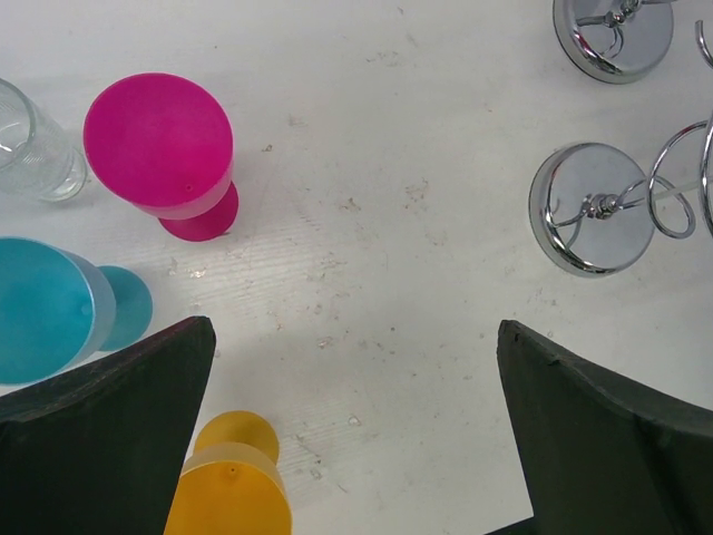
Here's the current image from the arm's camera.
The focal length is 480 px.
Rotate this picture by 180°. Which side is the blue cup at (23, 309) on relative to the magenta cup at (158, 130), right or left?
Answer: right
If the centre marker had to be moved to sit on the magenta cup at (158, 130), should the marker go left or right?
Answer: left
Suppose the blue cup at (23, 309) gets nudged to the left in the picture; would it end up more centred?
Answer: no
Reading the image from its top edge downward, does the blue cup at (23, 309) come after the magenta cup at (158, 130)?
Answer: yes
